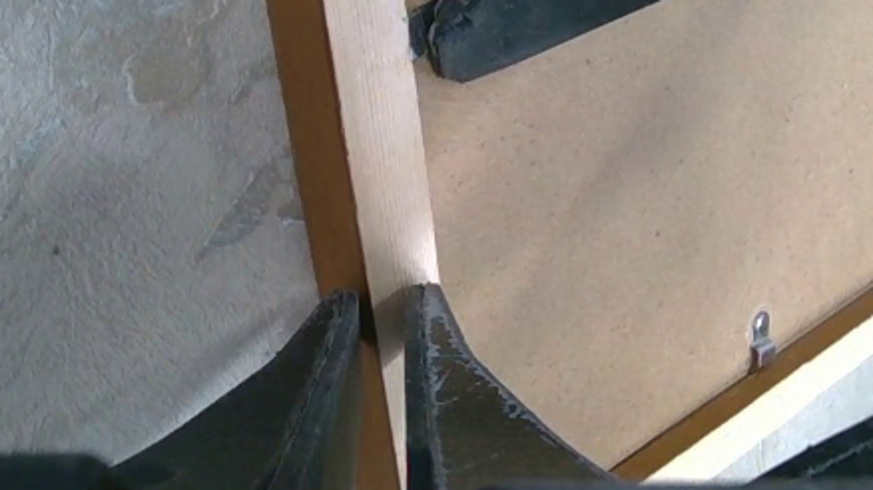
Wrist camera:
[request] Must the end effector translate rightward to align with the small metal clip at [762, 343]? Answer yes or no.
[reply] Yes
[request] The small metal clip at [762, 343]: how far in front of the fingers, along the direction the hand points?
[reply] 0.041 m
